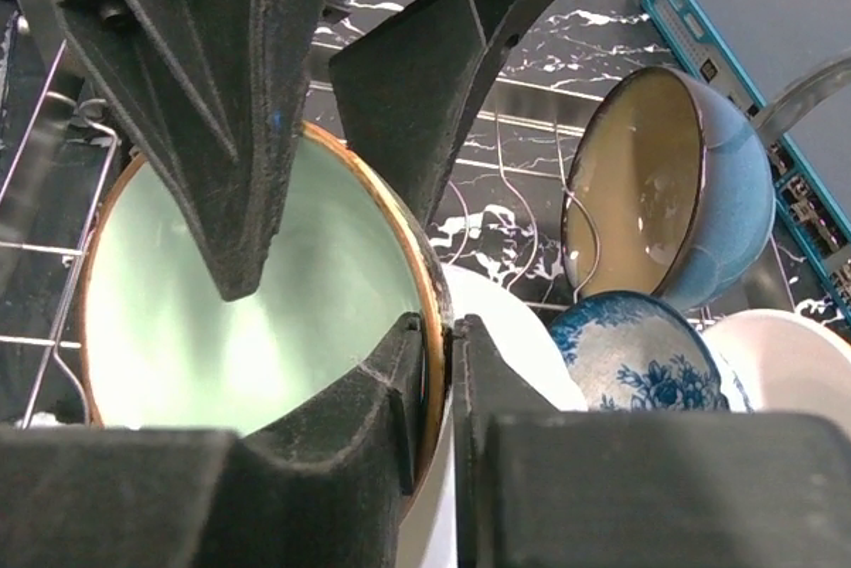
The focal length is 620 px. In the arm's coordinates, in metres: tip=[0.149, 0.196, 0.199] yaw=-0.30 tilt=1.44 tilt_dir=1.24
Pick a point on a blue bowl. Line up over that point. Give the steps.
Blue bowl: at (670, 179)
Where the gripper would land: (441, 325)
Offset right in the image ≈ 0.140 m
Offset up in the image ≈ 0.143 m
Image right, in the arm's axes = (cos(yaw), sin(yaw)) = (cos(-0.30), sin(-0.30)) = (0.955, -0.296)
Image up, in the arm's axes = (-sin(yaw), cos(yaw)) = (0.296, 0.955)
Move = offset right × image right + offset up × image up = 0.140 × (0.955, -0.296) + 0.143 × (0.296, 0.955) = (0.176, 0.095) m
New position = tip + move = (0.149, 0.196) + (0.176, 0.095) = (0.325, 0.291) m
Length of the move = √(0.176² + 0.095²) = 0.200 m
Lined up already (within 0.02 m)? 0.200 ≥ 0.02, so no
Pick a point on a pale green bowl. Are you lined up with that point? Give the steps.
Pale green bowl: at (200, 363)
Where the gripper would land: (441, 325)
Offset right in the image ≈ -0.063 m
Offset up in the image ≈ 0.005 m, after correcting for the viewing angle (in raw pixels, the point is below the landing spot)
Image right, in the arm's axes = (cos(yaw), sin(yaw)) = (cos(-0.30), sin(-0.30)) = (0.955, -0.296)
Image up, in the arm's axes = (-sin(yaw), cos(yaw)) = (0.296, 0.955)
Move = offset right × image right + offset up × image up = -0.063 × (0.955, -0.296) + 0.005 × (0.296, 0.955) = (-0.059, 0.023) m
New position = tip + move = (0.149, 0.196) + (-0.059, 0.023) = (0.090, 0.219) m
Length of the move = √((-0.059)² + 0.023²) = 0.063 m
Lined up (within 0.02 m)? 0.063 ≥ 0.02, so no
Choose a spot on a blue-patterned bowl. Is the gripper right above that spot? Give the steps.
Blue-patterned bowl: at (642, 366)
Where the gripper would land: (441, 325)
Offset right in the image ≈ 0.106 m
Offset up in the image ≈ 0.035 m, after correcting for the viewing angle (in raw pixels, the point is below the landing spot)
Image right, in the arm's axes = (cos(yaw), sin(yaw)) = (cos(-0.30), sin(-0.30)) = (0.955, -0.296)
Image up, in the arm's axes = (-sin(yaw), cos(yaw)) = (0.296, 0.955)
Move = offset right × image right + offset up × image up = 0.106 × (0.955, -0.296) + 0.035 × (0.296, 0.955) = (0.112, 0.002) m
New position = tip + move = (0.149, 0.196) + (0.112, 0.002) = (0.261, 0.198) m
Length of the move = √(0.112² + 0.002²) = 0.112 m
Lined up (within 0.02 m)? 0.112 ≥ 0.02, so no
